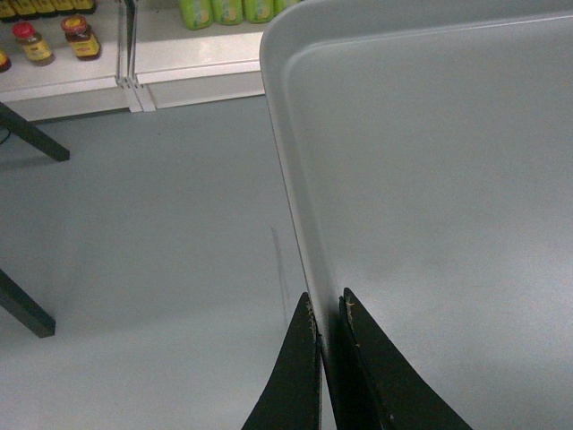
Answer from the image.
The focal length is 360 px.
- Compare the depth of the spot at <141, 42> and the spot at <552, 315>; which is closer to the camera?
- the spot at <552, 315>
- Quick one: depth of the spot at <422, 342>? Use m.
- 0.104m
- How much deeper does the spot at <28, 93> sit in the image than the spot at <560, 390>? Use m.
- 0.976m
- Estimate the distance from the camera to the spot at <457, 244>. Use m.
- 0.109m
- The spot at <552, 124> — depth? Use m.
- 0.140m
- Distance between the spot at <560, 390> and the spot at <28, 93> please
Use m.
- 1.360m
